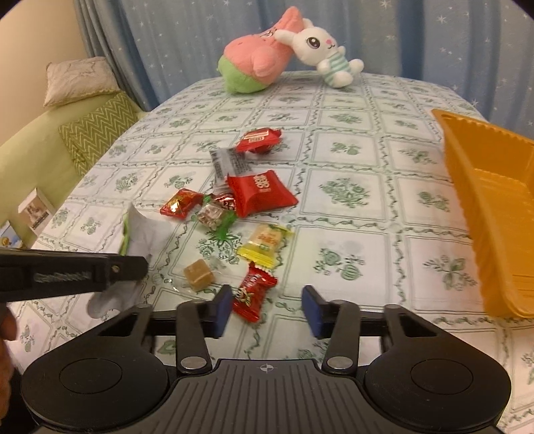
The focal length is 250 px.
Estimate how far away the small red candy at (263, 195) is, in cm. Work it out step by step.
Physical size ~ 3.5 cm
Edge pixels: (258, 174), (267, 210)
Size in the image = sqrt((267 - 258)**2 + (210 - 174)**2) = 37 px
Depth = focal length * physical size / size in the image = 250 * 3.5 / 37 = 23.6 cm
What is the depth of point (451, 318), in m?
0.143
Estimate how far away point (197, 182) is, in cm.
29.6
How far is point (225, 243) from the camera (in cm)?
22.6
